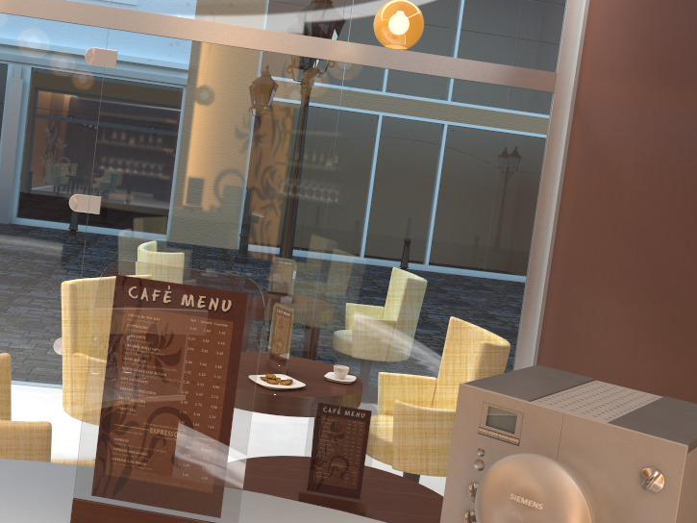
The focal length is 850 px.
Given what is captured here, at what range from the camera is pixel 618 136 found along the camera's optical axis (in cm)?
548

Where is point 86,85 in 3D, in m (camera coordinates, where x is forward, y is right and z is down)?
(5.65, -1.78, -1.19)

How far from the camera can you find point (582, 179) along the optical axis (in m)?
5.93

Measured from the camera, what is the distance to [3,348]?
5753 millimetres

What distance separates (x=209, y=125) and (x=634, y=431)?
515cm

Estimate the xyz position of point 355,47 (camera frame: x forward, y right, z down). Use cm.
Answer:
(593, 5, -150)

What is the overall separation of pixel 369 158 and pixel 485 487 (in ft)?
16.9

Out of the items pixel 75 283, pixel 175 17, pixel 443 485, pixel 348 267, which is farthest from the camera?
pixel 348 267

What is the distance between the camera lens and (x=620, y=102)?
5501 mm

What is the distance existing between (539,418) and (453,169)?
5.24 m

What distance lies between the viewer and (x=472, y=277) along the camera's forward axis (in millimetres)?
6279

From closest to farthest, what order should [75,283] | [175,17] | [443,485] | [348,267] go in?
[75,283] → [443,485] → [175,17] → [348,267]

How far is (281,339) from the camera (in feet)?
14.2

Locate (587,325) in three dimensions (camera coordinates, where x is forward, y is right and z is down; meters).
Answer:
(5.63, 1.54, 0.41)

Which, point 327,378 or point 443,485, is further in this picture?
point 443,485

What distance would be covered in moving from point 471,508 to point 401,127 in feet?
16.9

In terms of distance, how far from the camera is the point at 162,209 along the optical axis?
5833 mm

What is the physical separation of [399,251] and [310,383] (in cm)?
216

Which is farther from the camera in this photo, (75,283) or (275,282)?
(275,282)

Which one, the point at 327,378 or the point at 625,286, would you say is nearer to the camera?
the point at 327,378

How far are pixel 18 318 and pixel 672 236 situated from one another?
4.18 meters

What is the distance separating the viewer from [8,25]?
5517mm

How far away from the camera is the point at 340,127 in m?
5.98
